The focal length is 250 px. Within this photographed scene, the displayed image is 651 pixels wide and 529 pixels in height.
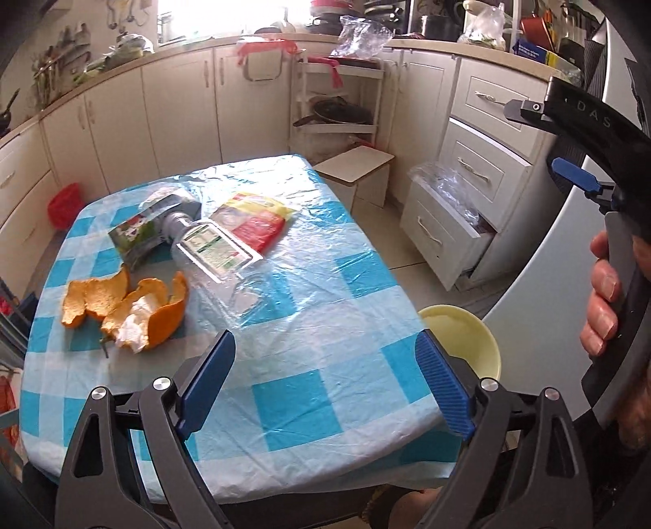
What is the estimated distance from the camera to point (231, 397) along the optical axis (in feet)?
0.541

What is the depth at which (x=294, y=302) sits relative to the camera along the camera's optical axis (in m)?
0.234

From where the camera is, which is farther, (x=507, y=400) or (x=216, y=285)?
(x=216, y=285)

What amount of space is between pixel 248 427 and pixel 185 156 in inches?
52.08

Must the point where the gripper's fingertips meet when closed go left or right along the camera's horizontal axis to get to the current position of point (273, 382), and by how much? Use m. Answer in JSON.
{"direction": "left", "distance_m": 0.039}

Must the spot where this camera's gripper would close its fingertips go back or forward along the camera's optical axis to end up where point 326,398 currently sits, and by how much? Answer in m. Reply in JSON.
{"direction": "forward", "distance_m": 0.039}

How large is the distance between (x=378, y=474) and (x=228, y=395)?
155 millimetres

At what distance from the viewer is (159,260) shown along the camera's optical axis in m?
0.260

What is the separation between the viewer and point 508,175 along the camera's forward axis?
0.481 meters

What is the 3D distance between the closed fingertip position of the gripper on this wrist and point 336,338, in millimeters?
83

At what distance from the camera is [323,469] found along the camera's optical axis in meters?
0.129

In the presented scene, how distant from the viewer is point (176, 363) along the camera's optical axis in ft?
0.585

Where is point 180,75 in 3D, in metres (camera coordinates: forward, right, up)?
(0.759, -0.661, 0.872)

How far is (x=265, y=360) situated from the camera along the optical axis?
0.190m

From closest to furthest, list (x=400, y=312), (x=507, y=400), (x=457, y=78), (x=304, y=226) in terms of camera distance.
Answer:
1. (x=507, y=400)
2. (x=400, y=312)
3. (x=304, y=226)
4. (x=457, y=78)

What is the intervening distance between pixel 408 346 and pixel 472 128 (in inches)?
26.95

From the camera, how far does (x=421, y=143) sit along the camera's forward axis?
793mm

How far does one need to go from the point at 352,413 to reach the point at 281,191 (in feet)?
1.036

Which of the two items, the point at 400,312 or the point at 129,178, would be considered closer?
the point at 400,312

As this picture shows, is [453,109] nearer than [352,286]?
No

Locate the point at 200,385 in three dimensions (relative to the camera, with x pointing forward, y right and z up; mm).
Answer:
(74, -44, -43)

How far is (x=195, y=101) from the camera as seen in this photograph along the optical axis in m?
0.884

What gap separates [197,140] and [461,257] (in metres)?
1.252

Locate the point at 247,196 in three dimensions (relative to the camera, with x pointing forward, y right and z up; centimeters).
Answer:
(32.7, -10.4, 9.4)

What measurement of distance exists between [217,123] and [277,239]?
1079mm

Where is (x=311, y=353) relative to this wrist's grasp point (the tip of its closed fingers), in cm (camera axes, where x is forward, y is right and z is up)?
(6.7, -1.0, -3.8)

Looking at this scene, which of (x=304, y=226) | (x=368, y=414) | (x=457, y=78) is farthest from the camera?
(x=457, y=78)
